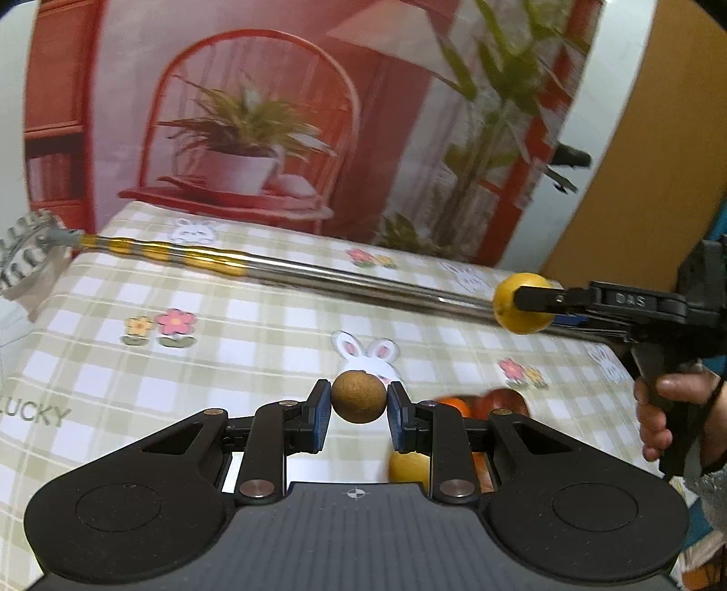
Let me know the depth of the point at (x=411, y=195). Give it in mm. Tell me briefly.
Measured from the camera, the point at (x=411, y=195) is 719 mm away.

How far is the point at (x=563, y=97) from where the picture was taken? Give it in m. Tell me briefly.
The range from the camera to the point at (x=563, y=97) is 0.589 m.

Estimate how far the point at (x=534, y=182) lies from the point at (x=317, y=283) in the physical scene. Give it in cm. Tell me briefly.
Taking depth into account, the point at (x=317, y=283) and the point at (x=534, y=182) are 67.7 cm apart.

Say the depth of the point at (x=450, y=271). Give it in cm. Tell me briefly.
From the lens, the point at (x=450, y=271) is about 57.0 cm away.

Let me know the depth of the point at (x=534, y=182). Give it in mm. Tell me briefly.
The camera is separated from the point at (x=534, y=182) by 743 mm.

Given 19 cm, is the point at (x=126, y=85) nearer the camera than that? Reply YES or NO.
NO

